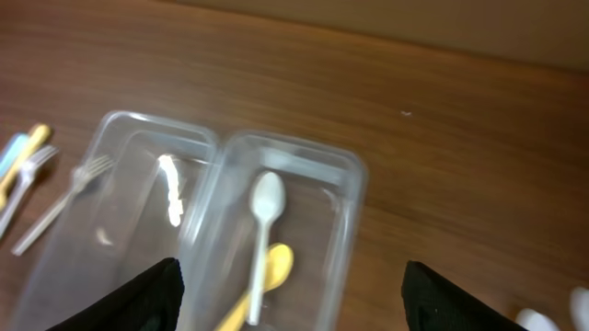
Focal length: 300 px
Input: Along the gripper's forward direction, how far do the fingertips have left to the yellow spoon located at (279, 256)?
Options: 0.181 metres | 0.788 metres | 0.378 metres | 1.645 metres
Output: 0.181 metres
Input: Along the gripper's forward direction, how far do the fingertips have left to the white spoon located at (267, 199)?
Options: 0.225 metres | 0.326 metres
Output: 0.225 metres
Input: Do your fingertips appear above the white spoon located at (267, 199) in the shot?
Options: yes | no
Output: no
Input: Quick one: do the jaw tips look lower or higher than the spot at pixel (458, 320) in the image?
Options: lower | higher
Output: higher
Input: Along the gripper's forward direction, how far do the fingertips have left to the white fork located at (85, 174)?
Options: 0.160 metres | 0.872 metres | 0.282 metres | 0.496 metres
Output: 0.282 metres
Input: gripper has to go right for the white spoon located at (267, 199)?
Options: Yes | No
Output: No
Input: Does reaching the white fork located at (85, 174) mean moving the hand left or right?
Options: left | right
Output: left
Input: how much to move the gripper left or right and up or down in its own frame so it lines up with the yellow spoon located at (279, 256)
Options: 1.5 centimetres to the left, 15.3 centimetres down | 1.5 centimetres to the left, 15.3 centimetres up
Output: 1.5 centimetres to the left, 15.3 centimetres down
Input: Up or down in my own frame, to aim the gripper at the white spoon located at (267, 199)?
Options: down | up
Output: down
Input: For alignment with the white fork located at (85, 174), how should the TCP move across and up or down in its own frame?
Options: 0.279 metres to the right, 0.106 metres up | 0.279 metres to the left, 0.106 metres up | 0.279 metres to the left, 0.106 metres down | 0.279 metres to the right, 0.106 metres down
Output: 0.279 metres to the left, 0.106 metres down
